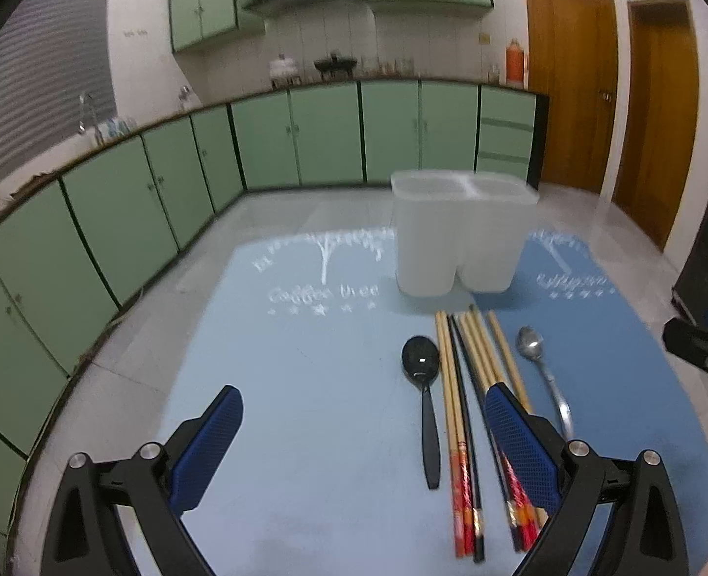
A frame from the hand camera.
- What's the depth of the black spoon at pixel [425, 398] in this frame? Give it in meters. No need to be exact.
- I'd estimate 0.23 meters.
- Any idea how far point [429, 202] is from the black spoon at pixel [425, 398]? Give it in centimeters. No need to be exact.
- My estimate is 17 centimeters.
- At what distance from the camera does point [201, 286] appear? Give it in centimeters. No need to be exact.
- About 126 centimeters.
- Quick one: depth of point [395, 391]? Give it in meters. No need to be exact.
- I'd say 0.25 meters.
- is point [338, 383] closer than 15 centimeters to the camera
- nope
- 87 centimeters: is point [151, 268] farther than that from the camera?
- yep
